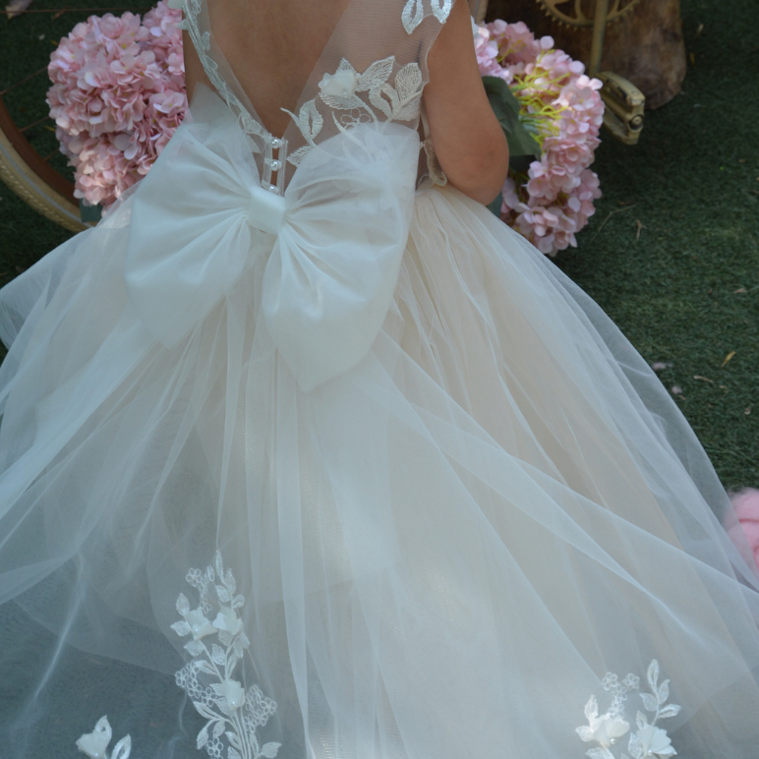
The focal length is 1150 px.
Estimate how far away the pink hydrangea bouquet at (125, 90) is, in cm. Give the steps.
Opposite edges: (106, 14), (106, 206)
Physical size ≈ 30.1 cm
Apparent size = 206 - 14 = 192 px
Distance = focal length * physical size / apparent size = 1150 * 30.1 / 192 = 180.3 cm
